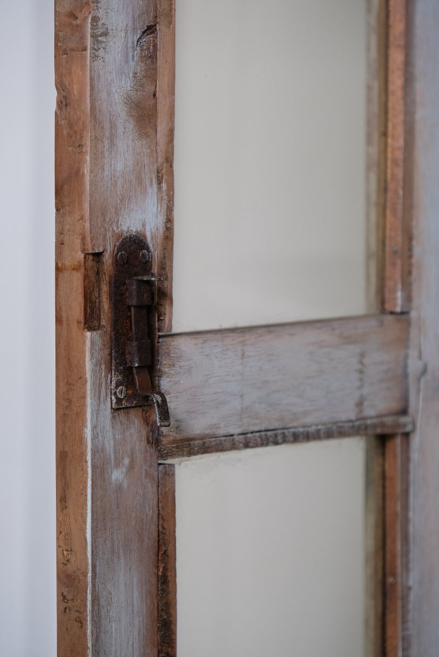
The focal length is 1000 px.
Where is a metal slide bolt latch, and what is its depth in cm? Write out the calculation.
Location: (135, 329)
Endpoints: (131, 233), (158, 425)
Apparent size = sqrt((158 - 131)^2 + (425 - 233)^2) = 194 px
Real size: about 13.0 cm
Distance from the camera = focal length * real size / apparent size = 1000 * 13.0 / 194 = 67.0 cm
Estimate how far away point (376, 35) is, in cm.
80.7
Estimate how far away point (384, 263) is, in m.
0.815
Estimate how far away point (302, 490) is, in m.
0.787
